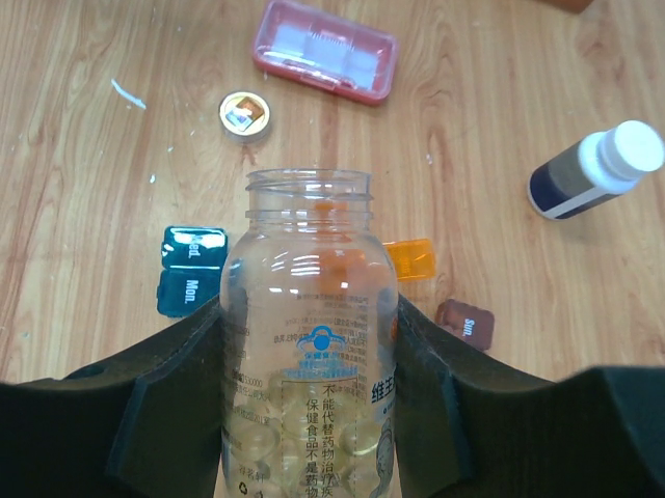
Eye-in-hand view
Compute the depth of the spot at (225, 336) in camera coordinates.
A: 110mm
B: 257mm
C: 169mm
A
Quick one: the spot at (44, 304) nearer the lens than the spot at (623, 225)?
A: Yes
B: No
A
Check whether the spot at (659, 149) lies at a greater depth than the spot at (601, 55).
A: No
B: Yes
A
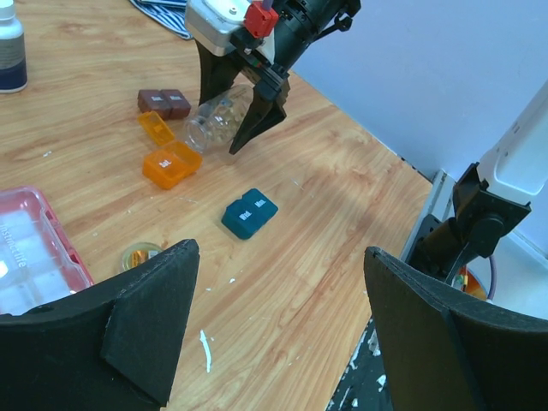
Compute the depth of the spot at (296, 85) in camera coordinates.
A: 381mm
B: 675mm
B
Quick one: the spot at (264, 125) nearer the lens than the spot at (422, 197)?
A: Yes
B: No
A
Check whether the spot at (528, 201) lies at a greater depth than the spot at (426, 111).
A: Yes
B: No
B
